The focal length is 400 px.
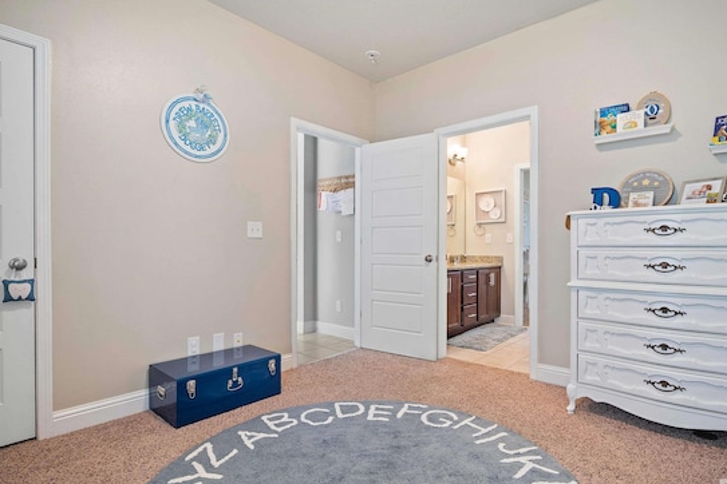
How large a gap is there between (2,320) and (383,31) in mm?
3047

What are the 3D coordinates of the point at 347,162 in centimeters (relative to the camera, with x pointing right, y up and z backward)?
(-17, 89, -456)

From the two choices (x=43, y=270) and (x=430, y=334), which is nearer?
(x=43, y=270)

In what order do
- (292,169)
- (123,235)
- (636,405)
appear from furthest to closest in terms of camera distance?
(292,169) → (123,235) → (636,405)

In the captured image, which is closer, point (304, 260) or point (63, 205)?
point (63, 205)

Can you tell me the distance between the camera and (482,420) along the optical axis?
2.28m

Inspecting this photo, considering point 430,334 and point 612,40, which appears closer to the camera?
point 612,40

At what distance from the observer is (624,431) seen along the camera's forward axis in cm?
211

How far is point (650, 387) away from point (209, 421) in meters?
2.43

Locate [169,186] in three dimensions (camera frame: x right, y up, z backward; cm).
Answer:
(-125, 36, -267)

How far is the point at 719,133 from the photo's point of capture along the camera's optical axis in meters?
2.27

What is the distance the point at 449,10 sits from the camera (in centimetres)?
290

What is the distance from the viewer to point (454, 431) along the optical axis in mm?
2151

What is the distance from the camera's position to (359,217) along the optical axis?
4.06 meters

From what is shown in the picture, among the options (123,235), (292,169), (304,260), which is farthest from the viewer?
(304,260)

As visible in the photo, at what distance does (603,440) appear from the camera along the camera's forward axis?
79.2 inches

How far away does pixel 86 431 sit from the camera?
2249mm

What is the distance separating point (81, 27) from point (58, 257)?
4.19 ft

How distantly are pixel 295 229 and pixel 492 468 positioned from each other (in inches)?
89.8

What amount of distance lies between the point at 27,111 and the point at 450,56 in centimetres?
303

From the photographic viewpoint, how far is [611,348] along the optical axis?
221 cm

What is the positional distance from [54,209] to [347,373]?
218 cm

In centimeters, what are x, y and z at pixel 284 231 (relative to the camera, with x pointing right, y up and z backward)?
(-63, 8, -330)
